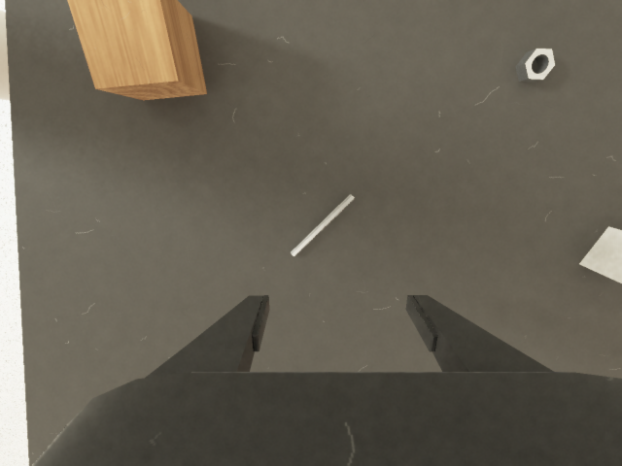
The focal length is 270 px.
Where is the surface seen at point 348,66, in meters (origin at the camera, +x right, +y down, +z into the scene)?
(0.019, -0.084, 0.135)

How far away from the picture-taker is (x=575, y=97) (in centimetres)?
14.2

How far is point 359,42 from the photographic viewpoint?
132 mm

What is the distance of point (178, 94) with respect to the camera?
0.436 feet

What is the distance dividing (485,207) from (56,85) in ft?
0.790

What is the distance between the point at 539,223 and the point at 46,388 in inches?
14.21

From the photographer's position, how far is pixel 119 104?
0.139 m

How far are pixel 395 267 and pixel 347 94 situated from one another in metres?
0.106

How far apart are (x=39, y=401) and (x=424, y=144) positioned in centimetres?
32.7

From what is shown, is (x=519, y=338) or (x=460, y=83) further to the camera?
(x=519, y=338)

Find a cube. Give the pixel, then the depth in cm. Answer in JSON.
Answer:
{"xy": [140, 48], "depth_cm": 10.3}

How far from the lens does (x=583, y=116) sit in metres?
0.145

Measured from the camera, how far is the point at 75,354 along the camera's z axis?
19.1 cm

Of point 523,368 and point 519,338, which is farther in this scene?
point 519,338

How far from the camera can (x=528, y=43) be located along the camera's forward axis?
5.25 inches

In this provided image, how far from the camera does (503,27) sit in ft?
0.430

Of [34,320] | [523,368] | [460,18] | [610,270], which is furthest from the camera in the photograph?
[34,320]

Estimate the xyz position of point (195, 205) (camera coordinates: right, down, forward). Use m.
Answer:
(-0.067, -0.016, 0.157)

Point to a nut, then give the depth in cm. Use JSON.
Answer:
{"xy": [542, 65], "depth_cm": 13.4}
